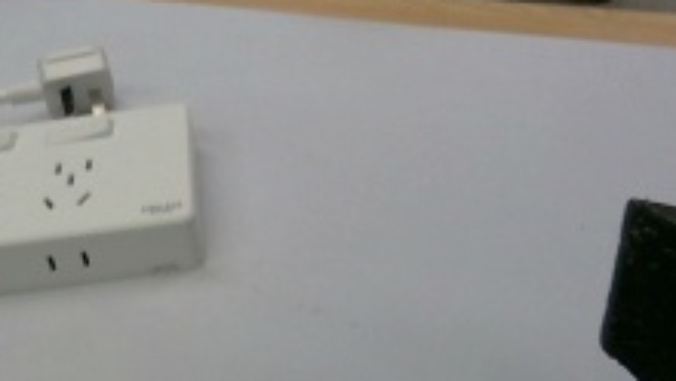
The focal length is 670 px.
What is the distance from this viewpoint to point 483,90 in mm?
355

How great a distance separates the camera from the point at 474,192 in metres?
0.287

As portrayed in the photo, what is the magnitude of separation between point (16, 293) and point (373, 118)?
0.184 metres

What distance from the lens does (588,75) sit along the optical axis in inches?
14.39

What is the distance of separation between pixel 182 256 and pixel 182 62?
0.593ft

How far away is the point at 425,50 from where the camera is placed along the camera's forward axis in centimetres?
39.4

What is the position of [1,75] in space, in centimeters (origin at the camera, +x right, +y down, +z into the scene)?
(-20.8, -7.2, 38.7)

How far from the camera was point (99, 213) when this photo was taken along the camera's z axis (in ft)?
0.780

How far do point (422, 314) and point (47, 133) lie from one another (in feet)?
0.586

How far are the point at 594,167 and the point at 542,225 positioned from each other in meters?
0.048

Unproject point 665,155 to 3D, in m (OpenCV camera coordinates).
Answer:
(0.136, -0.015, 0.306)

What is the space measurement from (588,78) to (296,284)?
8.07 inches

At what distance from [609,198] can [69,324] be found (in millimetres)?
214

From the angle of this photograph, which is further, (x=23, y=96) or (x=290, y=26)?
(x=290, y=26)

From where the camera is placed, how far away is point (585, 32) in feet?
1.447

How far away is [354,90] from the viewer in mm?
358

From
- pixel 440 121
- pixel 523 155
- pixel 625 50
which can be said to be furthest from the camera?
pixel 625 50

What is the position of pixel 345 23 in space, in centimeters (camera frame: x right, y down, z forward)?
(0.3, -10.6, 42.9)

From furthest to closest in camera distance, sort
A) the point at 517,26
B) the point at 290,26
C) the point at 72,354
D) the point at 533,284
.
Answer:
the point at 517,26
the point at 290,26
the point at 533,284
the point at 72,354

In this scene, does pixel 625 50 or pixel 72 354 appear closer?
pixel 72 354

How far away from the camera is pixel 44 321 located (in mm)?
228

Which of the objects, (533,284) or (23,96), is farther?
(23,96)

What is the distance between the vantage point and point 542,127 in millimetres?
325
